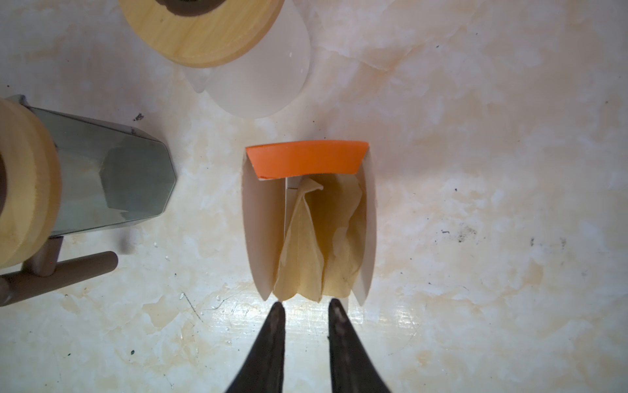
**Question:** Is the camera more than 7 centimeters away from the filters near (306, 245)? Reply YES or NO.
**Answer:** YES

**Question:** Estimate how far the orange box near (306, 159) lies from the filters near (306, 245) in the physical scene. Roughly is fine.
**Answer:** 4 centimeters

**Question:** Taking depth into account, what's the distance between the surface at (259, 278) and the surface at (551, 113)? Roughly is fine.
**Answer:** 26 centimeters

